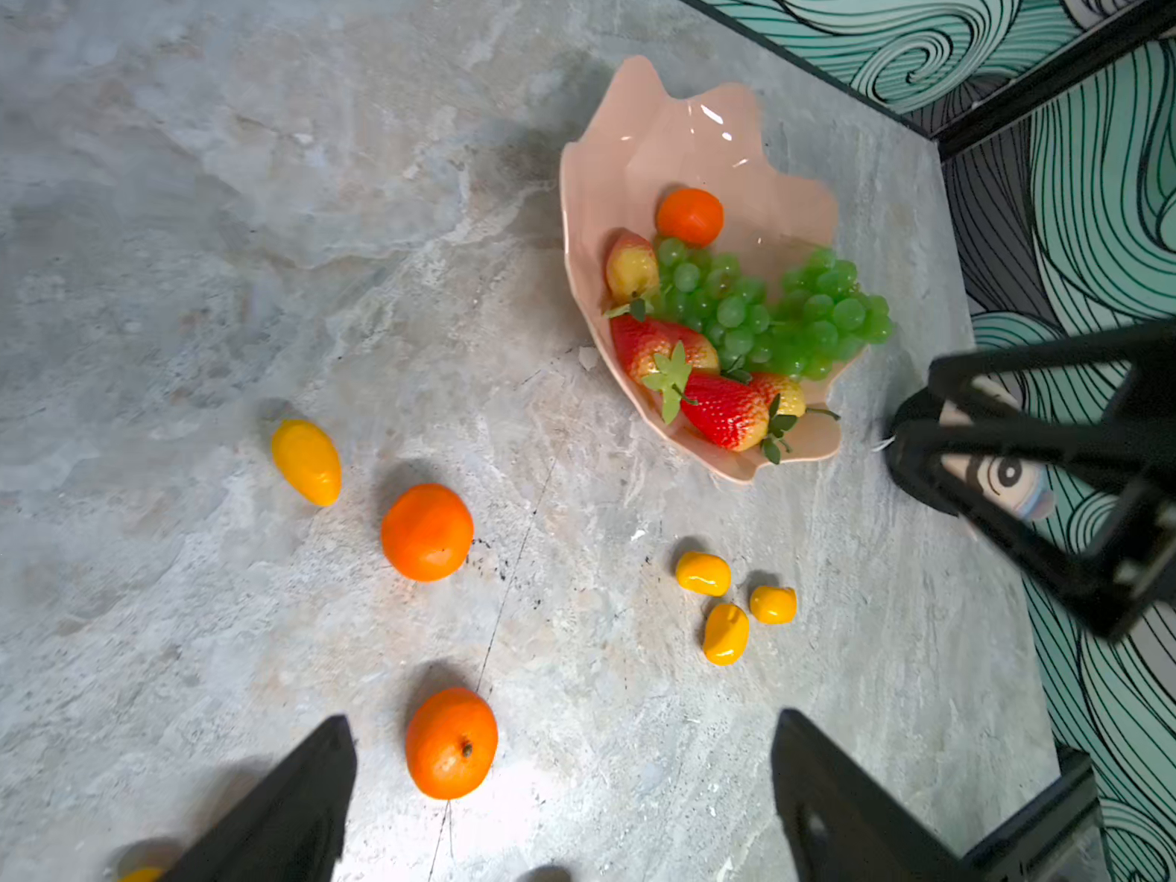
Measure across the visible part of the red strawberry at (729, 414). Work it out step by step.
Actual size ≈ 5.2 cm
Edge pixels: (685, 398), (767, 428)
Size in the image = √((767 − 685)² + (428 − 398)²) = 87 px
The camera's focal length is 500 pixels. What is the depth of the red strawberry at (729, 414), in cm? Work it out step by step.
Depth = focal length × actual size ÷ size in the image = 500 × 5.2 ÷ 87 = 29.9 cm
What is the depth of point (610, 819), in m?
0.281
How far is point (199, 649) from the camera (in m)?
0.207
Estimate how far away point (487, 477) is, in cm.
27.7
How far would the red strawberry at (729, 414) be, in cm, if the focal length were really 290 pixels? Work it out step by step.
Depth = focal length × actual size ÷ size in the image = 290 × 5.2 ÷ 87 = 17.3 cm
